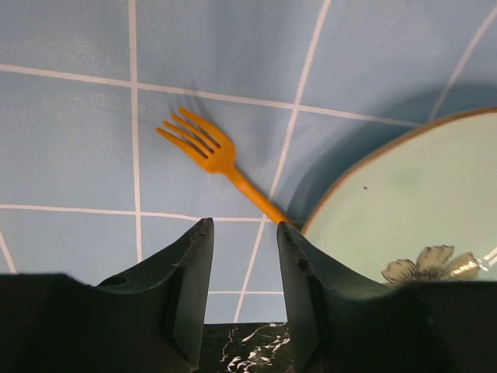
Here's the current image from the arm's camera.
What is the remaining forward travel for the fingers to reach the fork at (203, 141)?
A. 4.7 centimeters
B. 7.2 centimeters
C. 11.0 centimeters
A.
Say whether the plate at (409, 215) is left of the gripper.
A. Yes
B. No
B.
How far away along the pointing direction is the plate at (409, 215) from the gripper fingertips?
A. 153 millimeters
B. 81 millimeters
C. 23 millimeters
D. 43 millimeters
D.
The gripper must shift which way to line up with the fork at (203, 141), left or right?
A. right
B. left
B.
